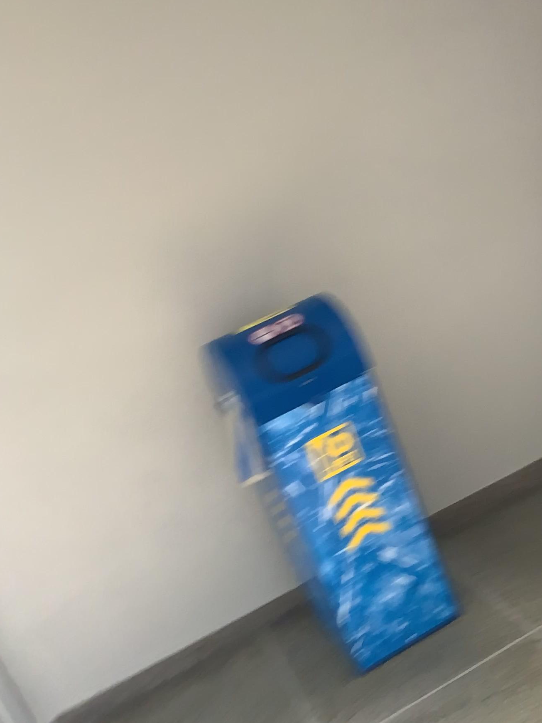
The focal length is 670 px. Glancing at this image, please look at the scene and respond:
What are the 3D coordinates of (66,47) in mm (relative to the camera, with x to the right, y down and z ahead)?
(-623, -954, 2053)

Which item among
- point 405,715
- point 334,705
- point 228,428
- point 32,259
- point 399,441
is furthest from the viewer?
point 399,441

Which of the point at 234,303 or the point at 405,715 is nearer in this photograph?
the point at 405,715

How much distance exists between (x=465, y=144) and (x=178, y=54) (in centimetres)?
106

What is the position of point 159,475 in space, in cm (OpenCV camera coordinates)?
(-38, 39, 228)

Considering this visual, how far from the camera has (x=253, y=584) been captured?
2.42m

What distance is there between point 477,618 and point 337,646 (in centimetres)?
45

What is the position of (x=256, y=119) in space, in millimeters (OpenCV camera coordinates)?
(-48, -803, 2232)

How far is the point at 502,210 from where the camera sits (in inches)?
99.2

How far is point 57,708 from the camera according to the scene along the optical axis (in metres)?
2.26

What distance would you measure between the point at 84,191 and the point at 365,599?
60.1 inches

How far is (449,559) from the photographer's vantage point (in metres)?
2.35

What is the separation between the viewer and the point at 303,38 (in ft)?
7.37

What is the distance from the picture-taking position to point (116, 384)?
7.24ft

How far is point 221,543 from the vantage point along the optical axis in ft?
7.79

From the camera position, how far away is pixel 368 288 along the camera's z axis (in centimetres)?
241

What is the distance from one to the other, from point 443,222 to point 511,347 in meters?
0.57

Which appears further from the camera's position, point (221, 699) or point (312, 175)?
point (312, 175)

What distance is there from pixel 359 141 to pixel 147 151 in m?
0.73

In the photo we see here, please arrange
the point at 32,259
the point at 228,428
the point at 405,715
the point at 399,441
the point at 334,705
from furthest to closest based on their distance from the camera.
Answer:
the point at 399,441, the point at 228,428, the point at 32,259, the point at 334,705, the point at 405,715

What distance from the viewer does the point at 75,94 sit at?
2076 mm

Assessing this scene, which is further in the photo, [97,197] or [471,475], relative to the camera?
[471,475]

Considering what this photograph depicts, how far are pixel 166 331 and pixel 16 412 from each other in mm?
541
